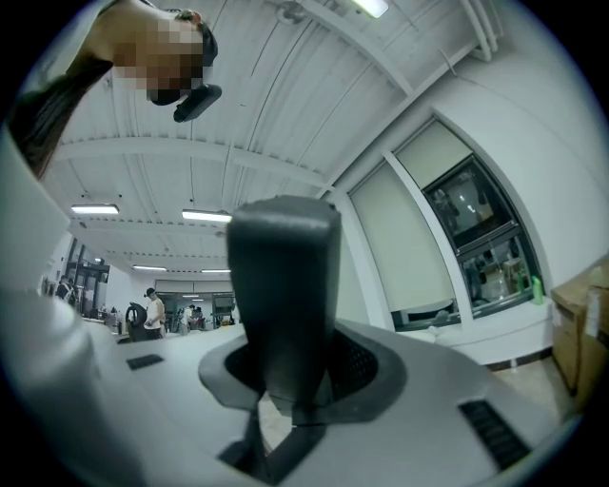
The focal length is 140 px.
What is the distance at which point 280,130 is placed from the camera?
1411mm

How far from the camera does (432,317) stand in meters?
1.39

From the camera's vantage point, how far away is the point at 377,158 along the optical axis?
1626mm

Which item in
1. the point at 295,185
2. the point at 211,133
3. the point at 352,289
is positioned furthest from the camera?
the point at 295,185

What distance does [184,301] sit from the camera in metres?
3.46

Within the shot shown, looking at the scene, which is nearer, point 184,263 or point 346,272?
point 346,272

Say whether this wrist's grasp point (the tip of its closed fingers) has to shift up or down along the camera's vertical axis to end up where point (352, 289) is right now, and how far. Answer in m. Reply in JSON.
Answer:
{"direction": "down", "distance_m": 0.598}

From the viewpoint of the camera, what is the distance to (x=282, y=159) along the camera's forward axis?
1.79 m

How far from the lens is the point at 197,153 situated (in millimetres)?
1226

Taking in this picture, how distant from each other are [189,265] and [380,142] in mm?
5345

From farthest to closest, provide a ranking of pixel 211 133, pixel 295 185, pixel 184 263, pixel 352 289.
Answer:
pixel 184 263, pixel 295 185, pixel 352 289, pixel 211 133

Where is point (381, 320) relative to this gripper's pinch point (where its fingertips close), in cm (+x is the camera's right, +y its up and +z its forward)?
(86.7, -80.4, 131.3)

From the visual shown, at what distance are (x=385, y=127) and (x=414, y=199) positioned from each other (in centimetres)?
105.6

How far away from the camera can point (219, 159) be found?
138.3cm

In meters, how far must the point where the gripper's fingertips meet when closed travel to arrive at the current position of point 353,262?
2.05

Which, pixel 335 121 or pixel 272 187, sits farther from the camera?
pixel 272 187

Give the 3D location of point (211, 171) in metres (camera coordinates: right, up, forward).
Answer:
(-1.311, 1.027, 1.665)

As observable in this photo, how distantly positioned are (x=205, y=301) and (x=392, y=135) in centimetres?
571.7

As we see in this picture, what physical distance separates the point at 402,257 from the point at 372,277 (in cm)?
42.3

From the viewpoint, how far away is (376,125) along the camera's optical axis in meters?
1.35

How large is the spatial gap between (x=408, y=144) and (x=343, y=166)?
3.006 feet

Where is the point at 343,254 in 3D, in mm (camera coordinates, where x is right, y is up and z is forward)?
(597, -146, 2188)

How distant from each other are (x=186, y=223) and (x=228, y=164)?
6.337ft

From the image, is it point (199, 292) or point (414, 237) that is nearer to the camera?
point (414, 237)

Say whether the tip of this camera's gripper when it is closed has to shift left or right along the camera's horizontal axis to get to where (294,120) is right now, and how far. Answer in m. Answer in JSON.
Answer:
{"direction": "left", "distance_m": 0.120}

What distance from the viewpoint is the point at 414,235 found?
134.5 cm

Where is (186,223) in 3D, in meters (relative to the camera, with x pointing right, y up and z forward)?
(-2.471, 0.456, 2.443)
